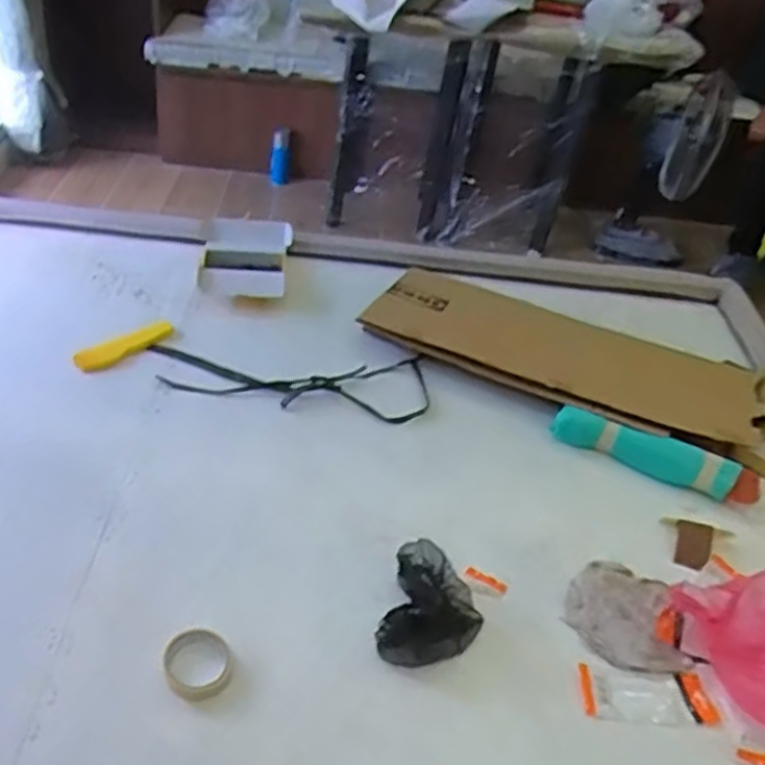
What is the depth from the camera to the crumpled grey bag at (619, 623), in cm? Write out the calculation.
Edge pixels: (563, 607), (693, 662)
Physical size parallel to the image plane: about 20.3 cm
Apparent size = sqrt((693 - 563)^2 + (662 - 607)^2) = 141 px
Focal length: about 750 px
Depth = focal length * physical size / apparent size = 750 * 20.3 / 141 = 108.0 cm
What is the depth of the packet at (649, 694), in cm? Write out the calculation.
Edge pixels: (580, 694), (717, 704)
Physical size parallel to the image plane: about 18.2 cm
Apparent size = sqrt((717 - 580)^2 + (704 - 694)^2) = 137 px
Depth = focal length * physical size / apparent size = 750 * 18.2 / 137 = 99.6 cm
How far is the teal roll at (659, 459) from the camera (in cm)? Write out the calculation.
Edge pixels: (552, 421), (736, 484)
Physical size parallel to the image plane: about 33.9 cm
Apparent size = sqrt((736 - 552)^2 + (484 - 421)^2) = 194 px
Depth = focal length * physical size / apparent size = 750 * 33.9 / 194 = 131.1 cm
